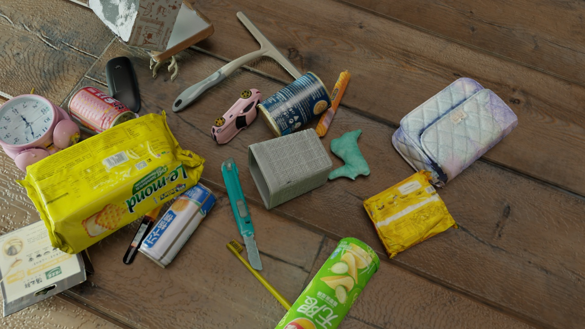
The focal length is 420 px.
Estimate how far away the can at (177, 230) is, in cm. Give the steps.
Opposite edges: (205, 187), (151, 259)
True size across the view ≈ 14.3 cm
Apparent size = √((205 - 151)² + (259 - 187)²) = 90 px
Depth = focal length × true size / apparent size = 420 × 14.3 / 90 = 66.7 cm
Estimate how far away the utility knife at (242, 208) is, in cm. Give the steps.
Opposite edges: (226, 159), (256, 269)
True size across the view ≈ 18.7 cm
Apparent size = √((256 - 226)² + (269 - 159)²) = 114 px
Depth = focal length × true size / apparent size = 420 × 18.7 / 114 = 68.9 cm
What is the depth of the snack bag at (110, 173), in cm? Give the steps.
Opposite edges: (51, 243), (204, 159)
True size across the view ≈ 26.7 cm
Apparent size = √((204 - 51)² + (243 - 159)²) = 175 px
Depth = focal length × true size / apparent size = 420 × 26.7 / 175 = 64.1 cm
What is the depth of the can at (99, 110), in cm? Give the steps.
Opposite edges: (79, 89), (130, 119)
True size across the view ≈ 10.2 cm
Apparent size = √((130 - 79)² + (119 - 89)²) = 59 px
Depth = focal length × true size / apparent size = 420 × 10.2 / 59 = 72.6 cm
